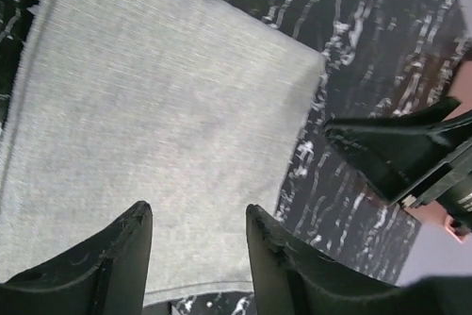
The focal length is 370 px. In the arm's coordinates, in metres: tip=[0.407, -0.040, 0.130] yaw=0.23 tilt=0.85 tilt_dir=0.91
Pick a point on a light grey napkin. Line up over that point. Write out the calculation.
Light grey napkin: pixel (157, 95)
Spot straight below the gripper: (79, 141)
Error right in the image ~ 0.058 m
Error up in the image ~ 0.022 m
Image right, in the arm's axes = (cos(yaw), sin(yaw)) = (cos(0.23), sin(0.23)) = (0.974, 0.228)
Image up, in the arm's axes = (-sin(yaw), cos(yaw)) = (-0.228, 0.974)
Move = error right * image right + error up * image up = 0.058 * (0.974, 0.228) + 0.022 * (-0.228, 0.974) = (0.051, 0.035) m
Target = tip + move = (0.407, -0.040) + (0.051, 0.035) = (0.458, -0.005) m
Length of the move = sqrt(0.051**2 + 0.035**2) = 0.062 m
Lined up to begin with (within 0.02 m)? 0.062 >= 0.02, so no
